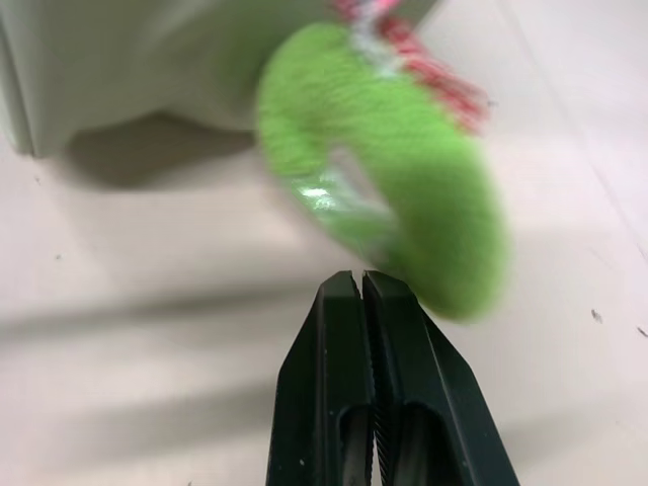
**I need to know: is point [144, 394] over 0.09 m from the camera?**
yes

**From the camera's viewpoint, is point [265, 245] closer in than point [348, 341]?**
no

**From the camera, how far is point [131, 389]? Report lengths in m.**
0.12 m

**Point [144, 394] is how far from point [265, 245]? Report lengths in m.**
0.06 m

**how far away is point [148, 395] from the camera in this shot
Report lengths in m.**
0.12 m

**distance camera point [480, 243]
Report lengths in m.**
0.08 m

